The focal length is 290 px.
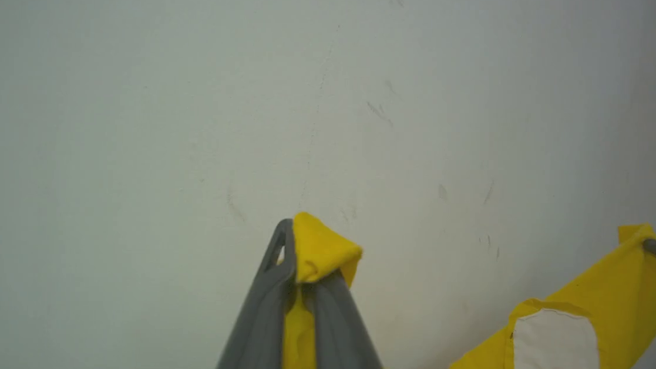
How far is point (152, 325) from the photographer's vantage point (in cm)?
21.1

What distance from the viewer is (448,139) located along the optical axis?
30.8 centimetres

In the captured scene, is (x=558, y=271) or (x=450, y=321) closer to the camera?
(x=450, y=321)

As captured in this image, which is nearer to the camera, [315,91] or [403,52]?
[315,91]

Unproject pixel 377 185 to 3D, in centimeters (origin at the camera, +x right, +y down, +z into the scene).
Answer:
(4.3, 0.1, 25.6)

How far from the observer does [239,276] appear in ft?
0.745

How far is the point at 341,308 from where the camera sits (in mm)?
67

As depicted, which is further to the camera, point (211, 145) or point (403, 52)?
point (403, 52)

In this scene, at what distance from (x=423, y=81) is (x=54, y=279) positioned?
0.356 m

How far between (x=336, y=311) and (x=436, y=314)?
0.893ft

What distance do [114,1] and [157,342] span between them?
254mm

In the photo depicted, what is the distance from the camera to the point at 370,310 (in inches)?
10.64

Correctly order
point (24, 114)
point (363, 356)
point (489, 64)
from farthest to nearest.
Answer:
point (489, 64) → point (24, 114) → point (363, 356)

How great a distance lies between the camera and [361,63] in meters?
0.276

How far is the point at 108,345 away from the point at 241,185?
0.516 feet

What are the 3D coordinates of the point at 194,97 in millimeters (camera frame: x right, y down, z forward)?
(-94, -62, 200)

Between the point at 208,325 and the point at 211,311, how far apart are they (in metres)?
0.013

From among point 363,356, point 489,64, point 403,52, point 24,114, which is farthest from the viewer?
point 489,64

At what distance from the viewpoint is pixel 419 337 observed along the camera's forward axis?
0.293m

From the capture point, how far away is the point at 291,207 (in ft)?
0.763

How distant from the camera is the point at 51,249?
18.2 centimetres

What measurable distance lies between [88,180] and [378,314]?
0.259 m

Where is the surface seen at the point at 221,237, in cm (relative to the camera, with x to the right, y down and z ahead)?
(-8.2, 4.1, 21.8)
